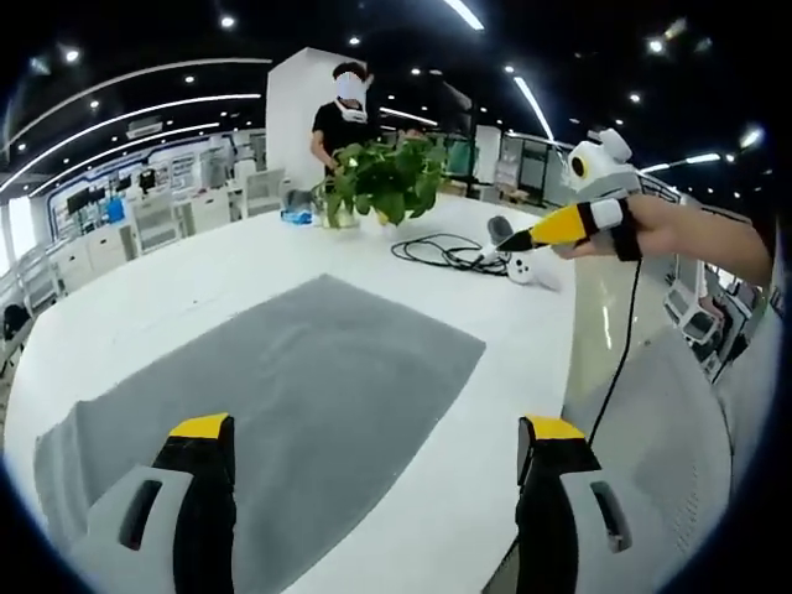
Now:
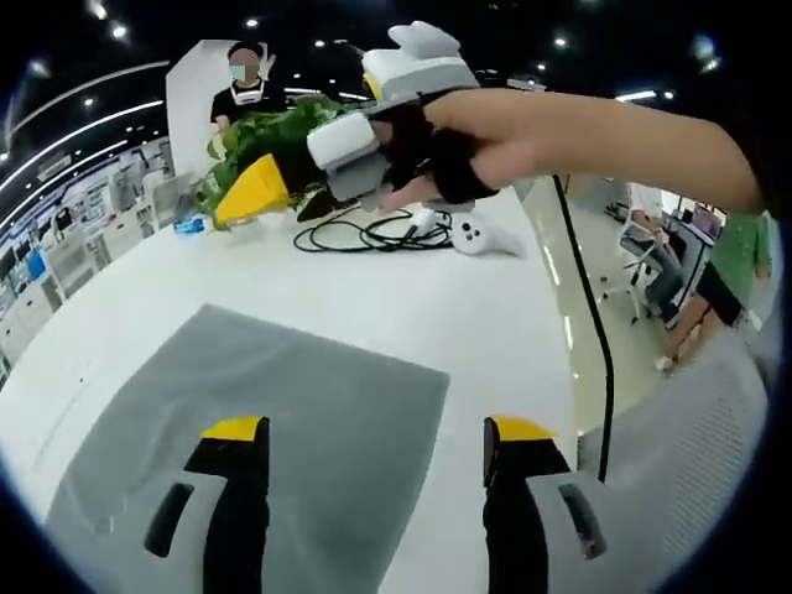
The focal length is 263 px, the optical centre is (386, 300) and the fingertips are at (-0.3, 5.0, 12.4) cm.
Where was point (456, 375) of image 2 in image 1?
[493, 346]
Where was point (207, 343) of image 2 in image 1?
[325, 297]
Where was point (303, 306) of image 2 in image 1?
[399, 290]
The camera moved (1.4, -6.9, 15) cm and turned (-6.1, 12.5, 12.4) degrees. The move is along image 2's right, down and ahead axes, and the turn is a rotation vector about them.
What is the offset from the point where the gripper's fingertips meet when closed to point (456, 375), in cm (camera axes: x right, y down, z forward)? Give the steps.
Match in image 1: (493, 346)
Lens distortion: small
Corrected for the turn = (493, 346) rotated by (6.1, -12.5, -12.4) degrees = (434, 299)
Parallax in y = 299 - 375 = -76 px
Pixels from centre = 299 - 300 = -1 px
Depth = (focal length * move down - pixels from centre * move ahead) / parallax = (263 * (-6.9) - (-1) * 15) / (-76) = (-1814.7 - (-15)) / (-76) = -1799.7 / (-76) = 23.7 cm
Right of the camera ≈ 6.6 cm
Down from the camera ≈ 7.1 cm
Offset = (right, down, depth) - fingertips = (6.6, 7.1, 23.7) - (-0.3, 5.0, 12.4) = (6.9, 2.1, 11.3) cm
Between the fingers? no
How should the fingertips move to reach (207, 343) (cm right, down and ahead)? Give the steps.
Match in image 1: (325, 297)
Lens distortion: too large to triangulate
Depth ≈ 25.9 cm
Right of the camera ≈ -21.6 cm
Down from the camera ≈ 5.1 cm
Offset = (right, down, depth) - fingertips = (-21.6, 5.1, 25.9) - (-0.3, 5.0, 12.4) = (-21.3, 0.1, 13.5) cm
Between the fingers? no
